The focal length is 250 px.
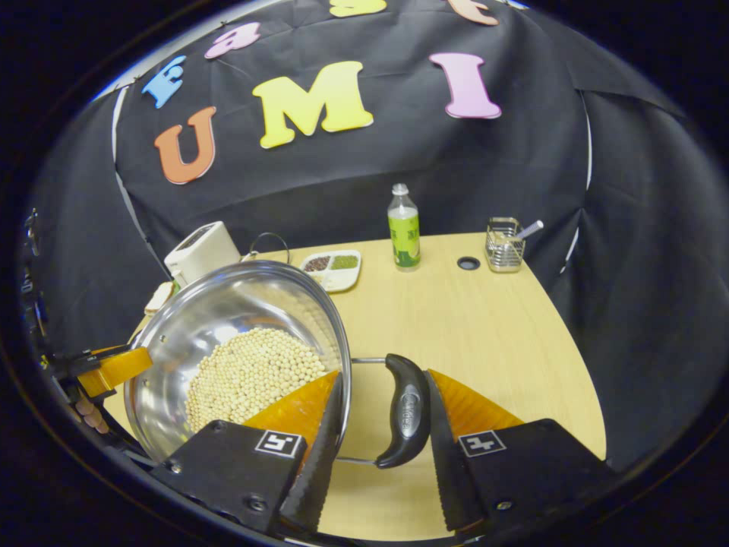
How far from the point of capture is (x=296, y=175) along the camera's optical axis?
71.1 centimetres

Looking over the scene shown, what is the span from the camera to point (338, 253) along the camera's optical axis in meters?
0.65

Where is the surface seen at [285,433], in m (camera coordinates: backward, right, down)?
(-0.068, -0.031, 0.066)

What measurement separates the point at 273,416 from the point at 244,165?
85.3cm

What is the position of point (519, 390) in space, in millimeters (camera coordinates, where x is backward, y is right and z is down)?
(-259, 218, 189)

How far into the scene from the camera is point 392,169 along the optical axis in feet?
2.21

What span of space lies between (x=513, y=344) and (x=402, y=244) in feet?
1.03

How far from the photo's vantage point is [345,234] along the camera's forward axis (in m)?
0.82

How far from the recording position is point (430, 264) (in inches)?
21.98

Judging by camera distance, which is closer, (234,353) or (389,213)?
(234,353)

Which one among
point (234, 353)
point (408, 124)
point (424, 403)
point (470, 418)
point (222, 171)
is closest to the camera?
point (470, 418)

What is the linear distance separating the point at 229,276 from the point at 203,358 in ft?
0.39

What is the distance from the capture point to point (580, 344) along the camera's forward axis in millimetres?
649

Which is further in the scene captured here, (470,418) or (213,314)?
(213,314)

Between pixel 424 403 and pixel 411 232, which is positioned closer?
pixel 424 403

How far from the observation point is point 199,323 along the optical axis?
24.0 cm

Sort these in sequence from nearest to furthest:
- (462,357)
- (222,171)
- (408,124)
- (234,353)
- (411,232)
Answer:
1. (234,353)
2. (462,357)
3. (411,232)
4. (408,124)
5. (222,171)

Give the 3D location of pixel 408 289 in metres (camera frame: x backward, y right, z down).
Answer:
(-0.500, 0.092, 0.038)

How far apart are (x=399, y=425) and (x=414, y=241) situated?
1.476ft

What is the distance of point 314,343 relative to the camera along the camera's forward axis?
0.22 metres

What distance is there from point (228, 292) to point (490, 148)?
0.77 meters

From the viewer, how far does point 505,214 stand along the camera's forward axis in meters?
0.70

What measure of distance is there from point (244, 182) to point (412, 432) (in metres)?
0.89
